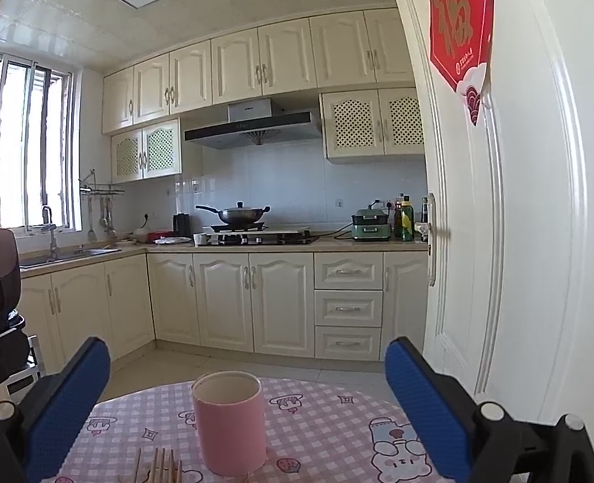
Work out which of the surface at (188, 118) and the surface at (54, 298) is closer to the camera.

That's the surface at (54, 298).

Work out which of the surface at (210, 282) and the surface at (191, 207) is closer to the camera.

That's the surface at (210, 282).

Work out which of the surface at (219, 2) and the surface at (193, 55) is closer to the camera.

That's the surface at (219, 2).

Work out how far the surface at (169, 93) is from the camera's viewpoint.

It's 225 cm away.

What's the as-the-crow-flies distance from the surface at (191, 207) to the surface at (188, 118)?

Straight line: 74 cm.

